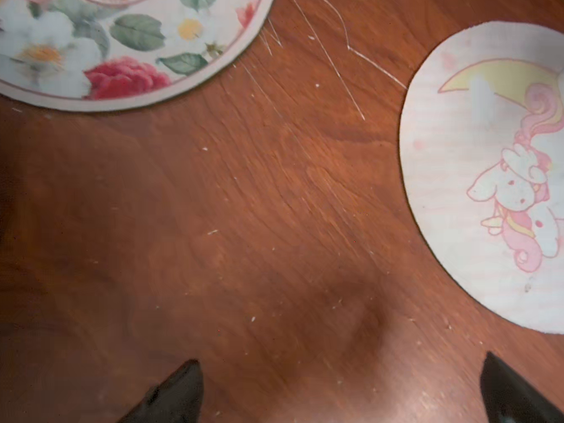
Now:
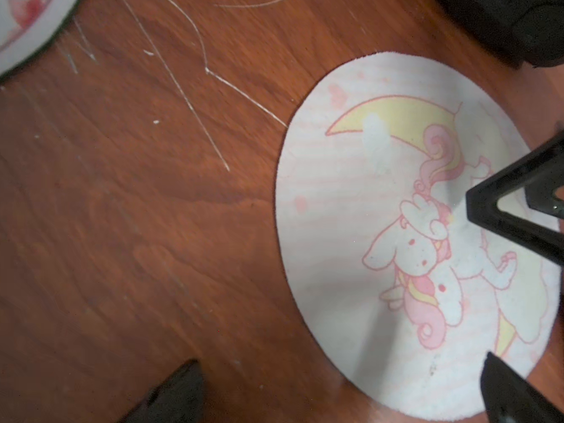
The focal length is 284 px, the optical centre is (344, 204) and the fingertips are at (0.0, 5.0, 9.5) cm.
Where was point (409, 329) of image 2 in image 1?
[507, 252]
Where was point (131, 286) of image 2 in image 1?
[305, 192]
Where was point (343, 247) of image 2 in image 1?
[451, 180]
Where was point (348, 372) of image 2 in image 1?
[454, 276]
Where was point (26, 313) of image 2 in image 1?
[252, 200]
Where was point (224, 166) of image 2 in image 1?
[361, 116]
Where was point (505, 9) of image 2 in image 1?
out of view
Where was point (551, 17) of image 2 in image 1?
out of view
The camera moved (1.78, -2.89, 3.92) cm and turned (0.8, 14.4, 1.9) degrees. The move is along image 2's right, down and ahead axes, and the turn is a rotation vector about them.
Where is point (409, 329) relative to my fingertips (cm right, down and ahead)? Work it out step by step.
In image 1: (507, 252)
Lens distortion: small
Corrected for the turn = (507, 252) rotated by (-0.8, -14.4, -1.9) degrees = (424, 247)
Parallax in y = 247 - 329 = -82 px
Pixels from centre = 247 - 204 = 43 px
Depth = (focal length · move down - pixels from centre · move ahead) / parallax = (284 · (-2.89) - 43 · 3.92) / (-82) = (-820.76 - 168.56) / (-82) = -989.32 / (-82) = 12.1 cm
Right of the camera ≈ 2.8 cm
Down from the camera ≈ 5.0 cm
From the fingertips = (right, down, depth) - fingertips = (2.8, 5.0, 12.1) - (0.0, 5.0, 9.5) = (2.8, 0.0, 2.6) cm
Would the fingertips close on that exact spot? no
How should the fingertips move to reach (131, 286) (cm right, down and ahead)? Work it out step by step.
In image 1: (305, 192)
Lens distortion: small
Corrected for the turn = (305, 192) rotated by (-0.8, -14.4, -1.9) degrees = (228, 198)
Parallax in x = 228 - 131 = 97 px
Pixels from centre = 228 - 344 = -116 px
Depth = (focal length · move right - pixels from centre · move ahead) / parallax = (284 · 1.78 - (-116) · 3.92) / 97 = (505.52 - (-454.72)) / 97 = 960.24 / 97 = 9.9 cm
Right of the camera ≈ -7.5 cm
Down from the camera ≈ 2.7 cm
From the fingertips = (right, down, depth) - fingertips = (-7.5, 2.7, 9.9) - (0.0, 5.0, 9.5) = (-7.5, -2.3, 0.4) cm
Would the fingertips close on that exact spot? no
